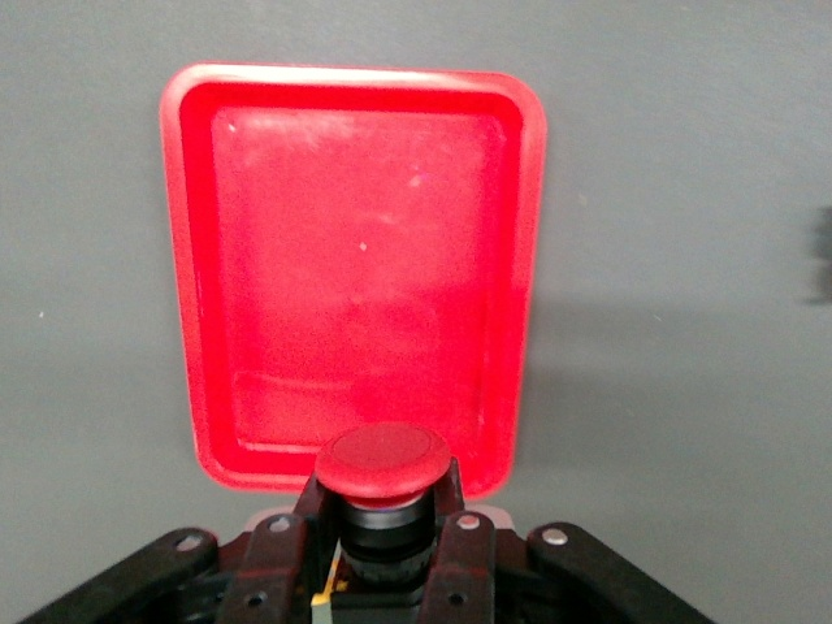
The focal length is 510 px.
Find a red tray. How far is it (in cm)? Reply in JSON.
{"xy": [354, 207], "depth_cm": 38.6}
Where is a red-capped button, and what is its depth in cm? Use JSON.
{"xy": [380, 464], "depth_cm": 14.1}
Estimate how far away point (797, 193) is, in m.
0.379
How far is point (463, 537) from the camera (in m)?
0.112
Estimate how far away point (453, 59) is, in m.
0.356
